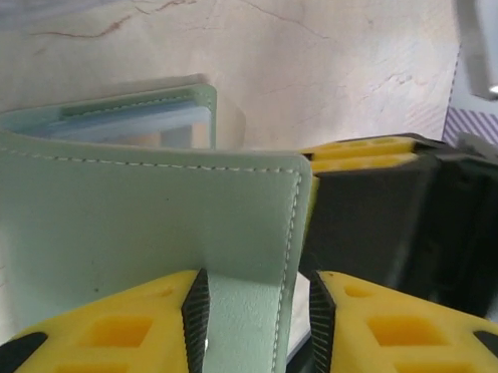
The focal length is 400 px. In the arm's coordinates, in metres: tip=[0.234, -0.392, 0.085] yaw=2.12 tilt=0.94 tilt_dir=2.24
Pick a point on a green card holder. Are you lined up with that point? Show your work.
Green card holder: pixel (142, 221)
Going straight down, the gripper lands at: (259, 291)
Error right in the image ~ -0.013 m
Error up in the image ~ 0.016 m
Image right, in the arm's axes = (cos(yaw), sin(yaw)) = (cos(2.12), sin(2.12)) = (-0.522, 0.853)
Image up, in the arm's axes = (-sin(yaw), cos(yaw)) = (-0.853, -0.522)
Move = error right * image right + error up * image up = -0.013 * (-0.522, 0.853) + 0.016 * (-0.853, -0.522) = (-0.007, -0.019) m
Target = tip + move = (0.234, -0.392) + (-0.007, -0.019) = (0.227, -0.411) m
Distance to move = sqrt((-0.007)**2 + (-0.019)**2) = 0.02025 m
Lined up (within 0.02 m)? 0.02025 >= 0.02, so no
